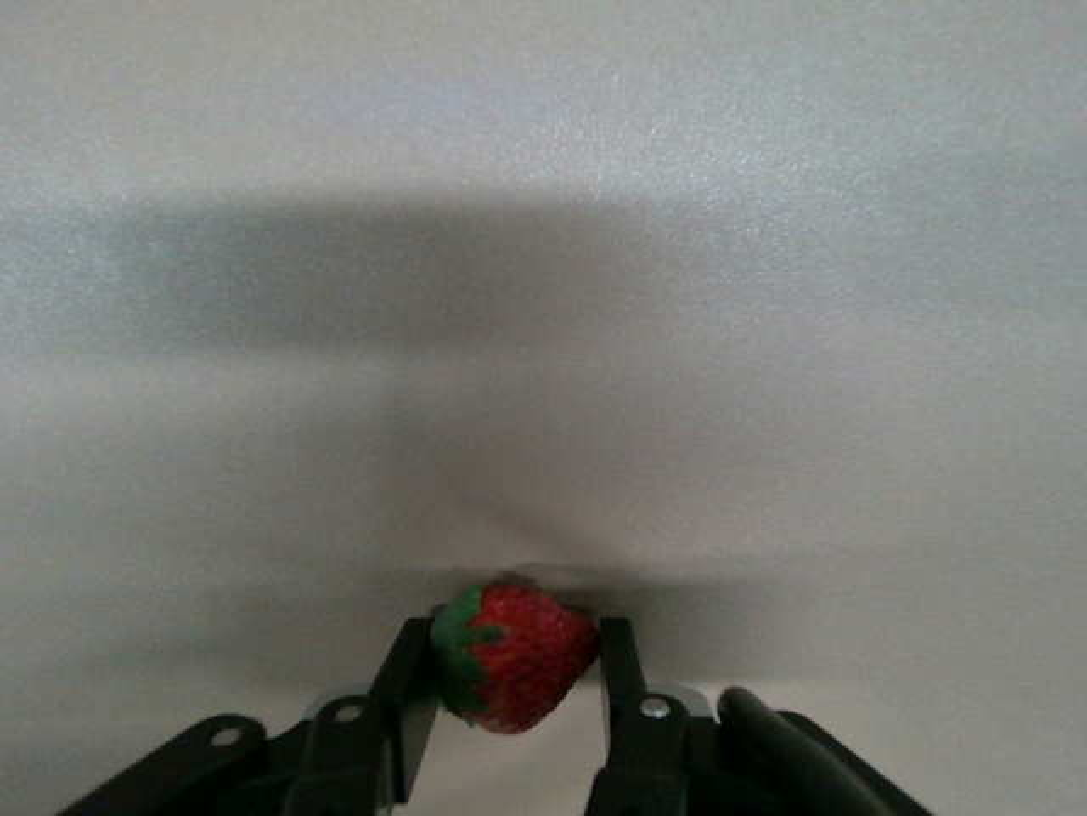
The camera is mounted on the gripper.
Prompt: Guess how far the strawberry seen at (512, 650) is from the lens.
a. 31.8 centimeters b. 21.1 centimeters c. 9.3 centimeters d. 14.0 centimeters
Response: d

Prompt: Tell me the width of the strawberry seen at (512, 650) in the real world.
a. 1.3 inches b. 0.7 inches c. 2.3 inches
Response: a

